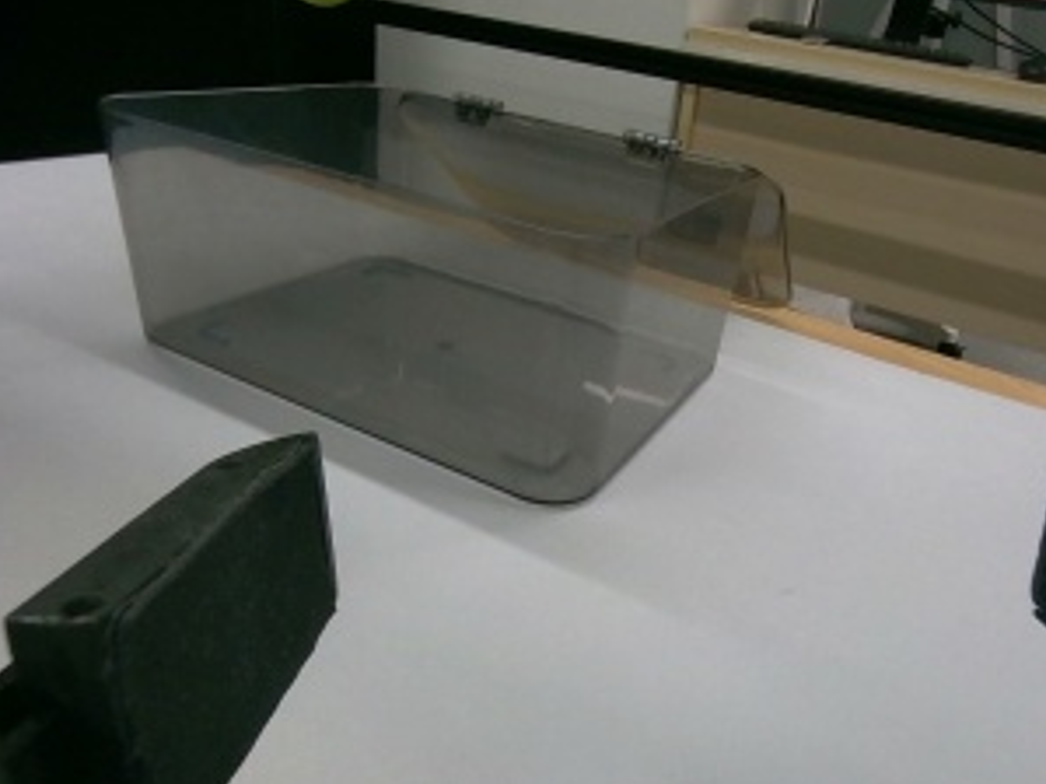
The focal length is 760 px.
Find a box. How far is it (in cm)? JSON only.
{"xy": [418, 327], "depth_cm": 25.5}
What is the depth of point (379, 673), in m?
0.196
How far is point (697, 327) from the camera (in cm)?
32.2
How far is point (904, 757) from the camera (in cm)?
19.4
